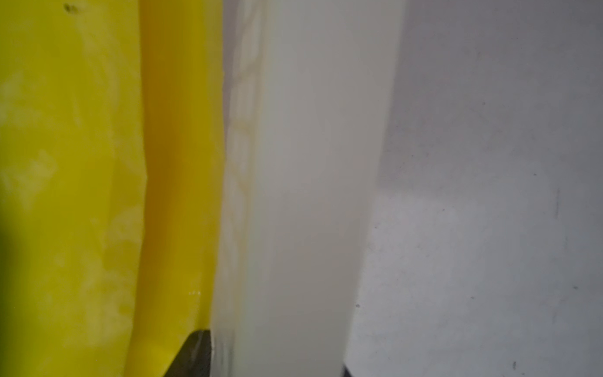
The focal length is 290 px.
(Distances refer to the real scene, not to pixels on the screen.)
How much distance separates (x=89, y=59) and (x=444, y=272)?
18.2 centimetres

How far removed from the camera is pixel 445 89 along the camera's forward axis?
0.147 metres

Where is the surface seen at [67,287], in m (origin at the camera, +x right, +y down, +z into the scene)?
(-0.093, 0.037, 0.105)

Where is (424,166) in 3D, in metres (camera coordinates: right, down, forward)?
(0.059, -0.010, 0.153)

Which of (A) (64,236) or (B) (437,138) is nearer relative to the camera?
(A) (64,236)

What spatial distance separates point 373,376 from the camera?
17.4 cm

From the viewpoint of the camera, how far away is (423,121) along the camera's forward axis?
149 millimetres

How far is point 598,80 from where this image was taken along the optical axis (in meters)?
0.153

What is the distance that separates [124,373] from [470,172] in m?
0.184

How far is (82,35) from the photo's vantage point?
3.40 inches

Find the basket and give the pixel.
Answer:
(303,145)

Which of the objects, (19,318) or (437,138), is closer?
(19,318)

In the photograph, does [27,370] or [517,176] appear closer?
[27,370]

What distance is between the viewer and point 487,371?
0.179 m

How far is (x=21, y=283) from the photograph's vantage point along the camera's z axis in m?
0.100

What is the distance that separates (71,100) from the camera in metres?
0.090

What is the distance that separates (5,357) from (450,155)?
212mm

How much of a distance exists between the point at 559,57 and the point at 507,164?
49mm
